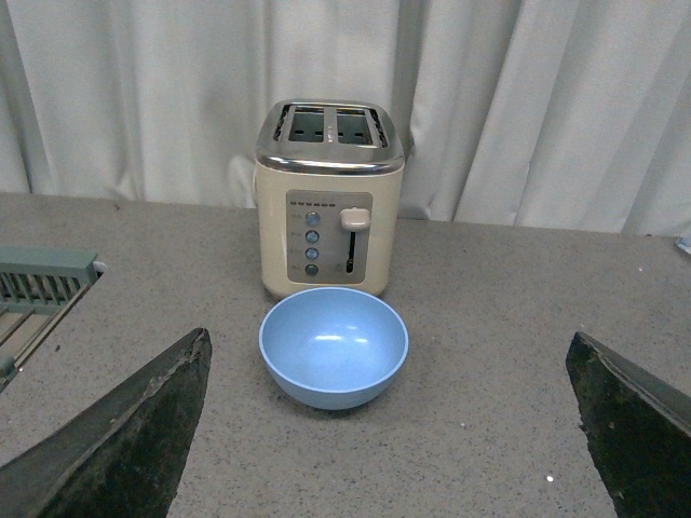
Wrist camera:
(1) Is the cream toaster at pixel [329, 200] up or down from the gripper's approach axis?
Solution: down
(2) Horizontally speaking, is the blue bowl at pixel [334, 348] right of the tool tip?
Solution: nope
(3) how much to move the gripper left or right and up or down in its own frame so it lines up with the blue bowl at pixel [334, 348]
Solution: 2.1 cm to the left, 23.2 cm down
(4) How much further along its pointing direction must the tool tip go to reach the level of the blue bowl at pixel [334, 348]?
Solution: about 26.7 cm
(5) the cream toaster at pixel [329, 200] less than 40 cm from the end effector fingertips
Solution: yep
